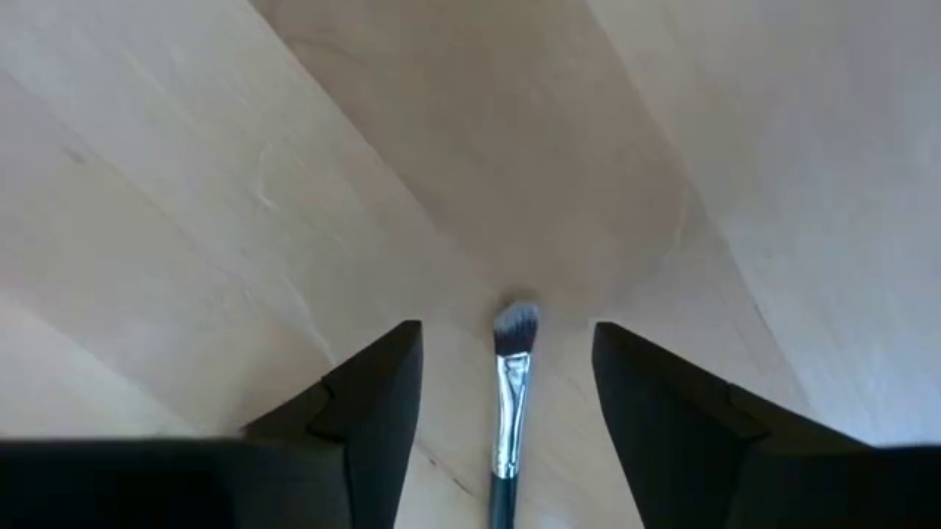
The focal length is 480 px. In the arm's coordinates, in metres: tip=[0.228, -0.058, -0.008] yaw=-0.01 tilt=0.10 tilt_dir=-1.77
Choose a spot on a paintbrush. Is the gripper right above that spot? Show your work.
Paintbrush: pixel (518, 321)
Where the gripper would land: (512, 324)
Gap right in the picture: about 0.001 m
Gap up in the picture: about 0.000 m
Picture right, in the arm's axes = (cos(yaw), sin(yaw)) = (cos(-0.01), sin(-0.01)) = (1.000, -0.010)
Picture up, in the arm's axes = (-sin(yaw), cos(yaw)) = (0.010, 1.000)
Move = gap right * picture right + gap up * picture up = 0.001 * (1.000, -0.010) + 0.000 * (0.010, 1.000) = (0.001, 0.000) m
Target = tip + move = (0.228, -0.058) + (0.001, 0.000) = (0.229, -0.058) m
Length of the move = sqrt(0.001^2 + 0.000^2) = 0.001 m
Lined up (within 0.02 m)? 0.001 < 0.02, so yes
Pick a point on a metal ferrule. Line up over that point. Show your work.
Metal ferrule: pixel (510, 365)
Where the gripper would land: (512, 324)
Gap right in the picture: about 0.000 m
Gap up in the picture: about -0.012 m
Picture right, in the arm's axes = (cos(yaw), sin(yaw)) = (cos(-0.01), sin(-0.01)) = (1.000, -0.010)
Picture up, in the arm's axes = (-sin(yaw), cos(yaw)) = (0.010, 1.000)
Move = gap right * picture right + gap up * picture up = 0.000 * (1.000, -0.010) + (-0.012) * (0.010, 1.000) = (0.000, -0.012) m
Target = tip + move = (0.228, -0.058) + (0.000, -0.012) = (0.228, -0.070) m
Length of the move = sqrt(0.000^2 + (-0.012)^2) = 0.012 m
Lined up before moving (within 0.02 m)? 0.012 < 0.02, so yes
